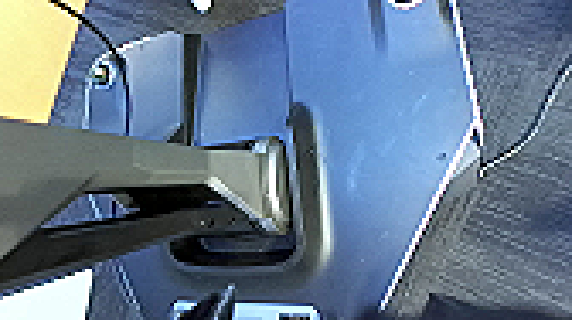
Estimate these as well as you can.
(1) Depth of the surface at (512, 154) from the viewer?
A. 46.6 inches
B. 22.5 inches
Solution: B.
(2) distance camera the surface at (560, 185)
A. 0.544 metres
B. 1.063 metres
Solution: A.
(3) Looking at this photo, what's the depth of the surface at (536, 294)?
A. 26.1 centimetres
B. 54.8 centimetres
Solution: B.
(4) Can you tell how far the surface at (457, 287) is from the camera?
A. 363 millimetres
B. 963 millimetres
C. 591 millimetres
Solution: C.
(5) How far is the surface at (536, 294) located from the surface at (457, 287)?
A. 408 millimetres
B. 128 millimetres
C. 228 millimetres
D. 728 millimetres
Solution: B.
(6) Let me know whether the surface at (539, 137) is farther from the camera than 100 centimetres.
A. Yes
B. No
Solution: B.
